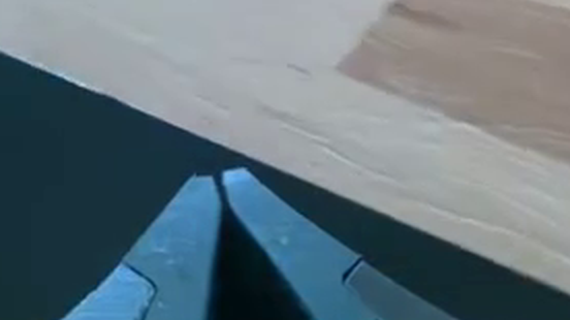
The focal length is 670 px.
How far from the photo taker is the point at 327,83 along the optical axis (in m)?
0.167

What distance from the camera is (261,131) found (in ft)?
0.534

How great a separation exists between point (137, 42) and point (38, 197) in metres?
0.068

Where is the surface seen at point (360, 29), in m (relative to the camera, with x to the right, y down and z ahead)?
(0.018, -0.033, 0.174)

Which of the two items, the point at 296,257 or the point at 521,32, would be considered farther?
the point at 521,32

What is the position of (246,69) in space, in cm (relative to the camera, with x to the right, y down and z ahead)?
(-1.0, -2.4, 17.3)

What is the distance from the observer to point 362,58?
169mm

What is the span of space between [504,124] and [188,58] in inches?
3.08

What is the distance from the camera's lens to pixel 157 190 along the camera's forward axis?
12.8 centimetres

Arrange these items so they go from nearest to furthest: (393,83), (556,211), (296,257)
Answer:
(296,257) < (556,211) < (393,83)

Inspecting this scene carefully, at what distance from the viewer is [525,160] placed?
0.150 m

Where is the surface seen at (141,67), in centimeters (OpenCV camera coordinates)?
(-4.0, -2.5, 17.9)

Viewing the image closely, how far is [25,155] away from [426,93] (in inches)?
3.62

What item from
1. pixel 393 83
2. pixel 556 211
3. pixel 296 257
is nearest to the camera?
pixel 296 257

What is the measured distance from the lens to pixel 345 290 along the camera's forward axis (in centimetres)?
7.1

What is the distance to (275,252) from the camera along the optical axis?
7.9 cm

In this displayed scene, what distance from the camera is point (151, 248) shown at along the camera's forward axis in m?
0.077

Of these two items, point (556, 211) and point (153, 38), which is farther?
point (153, 38)

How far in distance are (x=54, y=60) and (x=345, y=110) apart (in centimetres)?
8.6

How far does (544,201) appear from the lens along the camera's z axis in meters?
0.145

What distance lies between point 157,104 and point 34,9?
0.063m

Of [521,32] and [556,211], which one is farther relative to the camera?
[521,32]

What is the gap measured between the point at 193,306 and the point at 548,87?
0.118 metres
